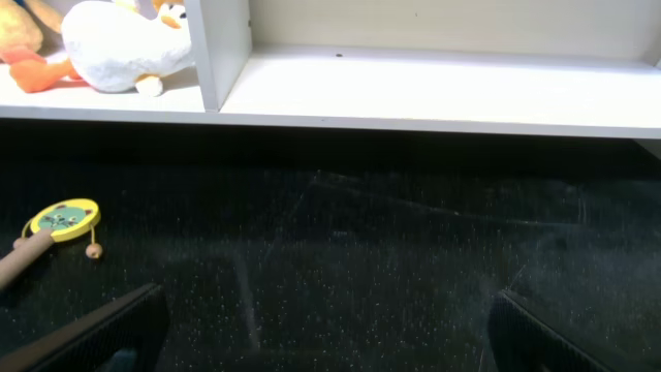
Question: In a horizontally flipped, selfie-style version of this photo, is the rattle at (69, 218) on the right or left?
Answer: Right

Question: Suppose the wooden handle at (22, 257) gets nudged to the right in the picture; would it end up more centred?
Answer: Yes

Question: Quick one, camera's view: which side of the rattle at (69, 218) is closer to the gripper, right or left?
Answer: Right

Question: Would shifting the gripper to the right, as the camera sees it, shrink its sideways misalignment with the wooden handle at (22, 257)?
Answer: No

